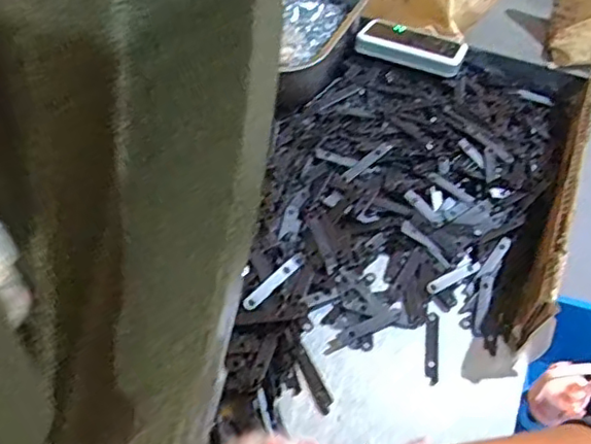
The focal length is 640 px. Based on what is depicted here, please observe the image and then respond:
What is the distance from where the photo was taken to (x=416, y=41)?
0.602 m

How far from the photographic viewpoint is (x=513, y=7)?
2382 mm

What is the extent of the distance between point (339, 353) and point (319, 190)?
0.133m

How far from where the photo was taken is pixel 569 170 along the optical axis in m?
0.480

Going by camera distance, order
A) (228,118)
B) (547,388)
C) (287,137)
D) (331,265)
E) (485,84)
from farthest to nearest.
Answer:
(547,388), (485,84), (287,137), (331,265), (228,118)

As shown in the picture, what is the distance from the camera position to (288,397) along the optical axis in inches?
15.70

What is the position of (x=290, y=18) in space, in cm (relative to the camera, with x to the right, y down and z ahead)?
(-0.4, -19.3, 60.2)

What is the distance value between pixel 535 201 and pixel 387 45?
206 mm

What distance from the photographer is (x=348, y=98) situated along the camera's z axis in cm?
55.3

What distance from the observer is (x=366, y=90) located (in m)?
0.567

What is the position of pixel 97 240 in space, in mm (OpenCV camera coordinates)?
(-44, 4, 148)

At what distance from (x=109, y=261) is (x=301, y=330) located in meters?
0.286

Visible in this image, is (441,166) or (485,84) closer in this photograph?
(441,166)

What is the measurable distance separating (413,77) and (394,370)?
284 mm

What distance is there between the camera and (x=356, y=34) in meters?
0.597

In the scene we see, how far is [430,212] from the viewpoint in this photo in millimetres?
491

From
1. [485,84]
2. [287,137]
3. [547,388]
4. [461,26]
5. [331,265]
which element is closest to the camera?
[331,265]

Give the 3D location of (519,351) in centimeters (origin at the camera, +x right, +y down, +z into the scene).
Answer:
(15.0, 8.7, 42.1)

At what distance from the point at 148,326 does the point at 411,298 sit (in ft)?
1.050

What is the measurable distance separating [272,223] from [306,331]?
85 mm

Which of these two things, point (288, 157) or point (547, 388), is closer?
point (288, 157)

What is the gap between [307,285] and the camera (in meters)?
0.446
